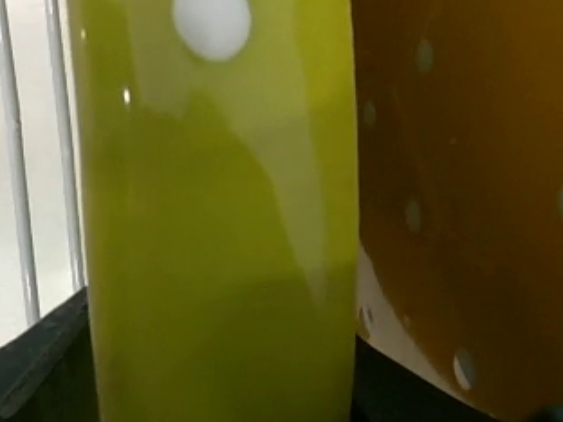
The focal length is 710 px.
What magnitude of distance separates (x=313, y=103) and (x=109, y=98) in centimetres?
2.0

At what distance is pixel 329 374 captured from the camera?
0.081 meters

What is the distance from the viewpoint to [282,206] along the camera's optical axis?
0.237 ft

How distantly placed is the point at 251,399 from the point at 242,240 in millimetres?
19

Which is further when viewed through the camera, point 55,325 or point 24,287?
point 24,287

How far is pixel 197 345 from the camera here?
0.073 meters

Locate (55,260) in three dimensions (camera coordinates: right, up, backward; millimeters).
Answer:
(-85, -19, -257)

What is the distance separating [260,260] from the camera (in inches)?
2.86

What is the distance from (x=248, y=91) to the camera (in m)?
0.068

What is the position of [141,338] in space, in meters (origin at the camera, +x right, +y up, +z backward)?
(-0.015, -0.013, -0.072)

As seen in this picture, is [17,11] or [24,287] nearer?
[17,11]

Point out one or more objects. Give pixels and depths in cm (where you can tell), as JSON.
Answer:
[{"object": "orange plate", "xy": [526, 91]}, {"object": "rack wires", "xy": [6, 56]}, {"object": "yellow-green plate", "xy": [203, 233], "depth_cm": 7.0}]

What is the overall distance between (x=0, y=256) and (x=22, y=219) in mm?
18

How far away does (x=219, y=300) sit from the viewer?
72 mm

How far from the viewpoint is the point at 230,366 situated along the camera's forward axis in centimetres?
7.5

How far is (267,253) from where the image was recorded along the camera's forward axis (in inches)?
2.87
